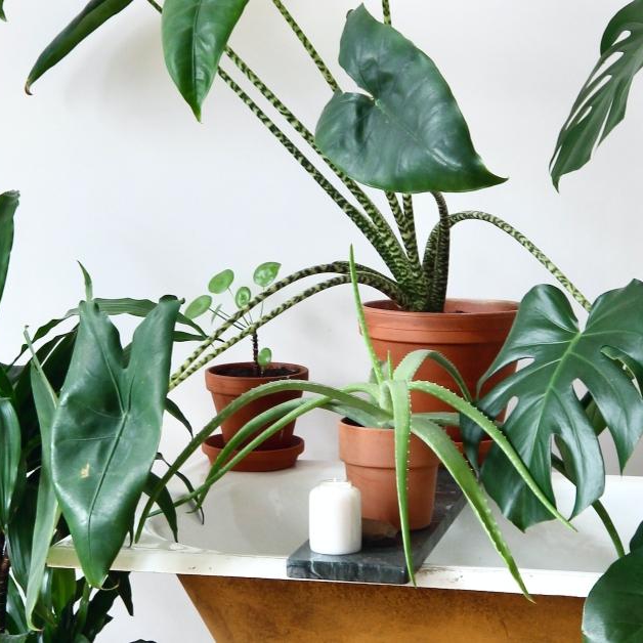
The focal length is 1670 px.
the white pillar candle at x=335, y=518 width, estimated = 0.05 m
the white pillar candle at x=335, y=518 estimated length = 0.07 m
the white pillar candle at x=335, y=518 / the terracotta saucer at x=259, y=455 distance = 0.41 m
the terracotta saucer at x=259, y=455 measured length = 0.12 m
